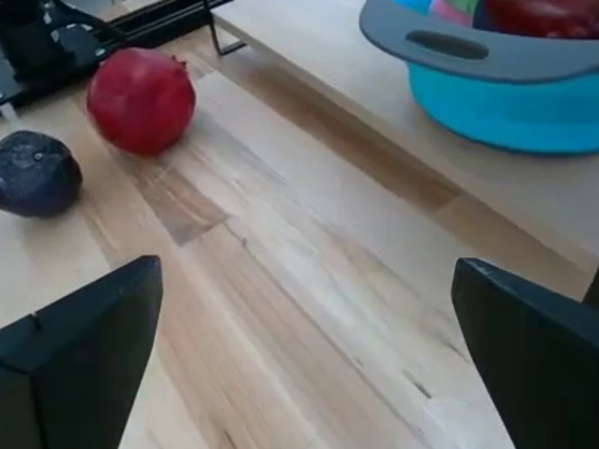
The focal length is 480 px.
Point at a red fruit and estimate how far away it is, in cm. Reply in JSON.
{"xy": [140, 92], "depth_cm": 34.5}
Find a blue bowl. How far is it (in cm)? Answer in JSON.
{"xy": [589, 112], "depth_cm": 21.0}
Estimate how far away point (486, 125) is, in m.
0.238
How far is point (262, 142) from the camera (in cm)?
37.2
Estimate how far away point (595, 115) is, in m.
0.212
